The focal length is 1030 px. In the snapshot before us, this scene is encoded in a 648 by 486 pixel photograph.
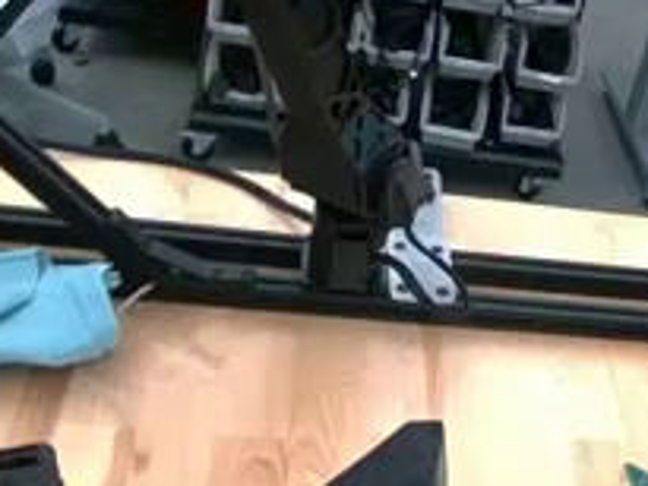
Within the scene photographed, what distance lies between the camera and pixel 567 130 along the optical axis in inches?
115.07

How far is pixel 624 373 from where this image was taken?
750 mm

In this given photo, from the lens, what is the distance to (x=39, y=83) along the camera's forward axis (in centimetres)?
259.7

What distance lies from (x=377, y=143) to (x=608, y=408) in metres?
0.25

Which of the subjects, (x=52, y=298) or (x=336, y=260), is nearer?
(x=52, y=298)

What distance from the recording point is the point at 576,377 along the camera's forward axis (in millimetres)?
741

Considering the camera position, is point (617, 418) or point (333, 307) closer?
point (617, 418)

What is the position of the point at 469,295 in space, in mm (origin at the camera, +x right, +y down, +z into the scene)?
(114, 40, 774)

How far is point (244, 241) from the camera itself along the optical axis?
2.635 feet

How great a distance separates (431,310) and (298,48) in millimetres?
257

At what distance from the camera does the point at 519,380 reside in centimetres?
73.2

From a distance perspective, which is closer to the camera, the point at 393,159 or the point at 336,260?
the point at 393,159

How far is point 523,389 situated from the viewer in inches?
28.44

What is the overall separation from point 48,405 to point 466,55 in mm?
2029

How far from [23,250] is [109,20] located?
2.21m

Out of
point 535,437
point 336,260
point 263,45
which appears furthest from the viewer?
point 336,260

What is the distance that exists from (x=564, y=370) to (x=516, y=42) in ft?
6.22

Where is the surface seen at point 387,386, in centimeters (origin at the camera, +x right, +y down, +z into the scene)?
(4.7, 10.1, 71.3)

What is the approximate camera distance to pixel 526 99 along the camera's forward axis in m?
2.63

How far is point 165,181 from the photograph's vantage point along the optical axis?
35.21 inches

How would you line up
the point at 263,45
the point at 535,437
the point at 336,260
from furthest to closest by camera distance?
the point at 336,260
the point at 535,437
the point at 263,45

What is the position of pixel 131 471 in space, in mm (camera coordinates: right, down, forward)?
(-112, 138, 633)

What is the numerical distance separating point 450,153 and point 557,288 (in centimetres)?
183.5
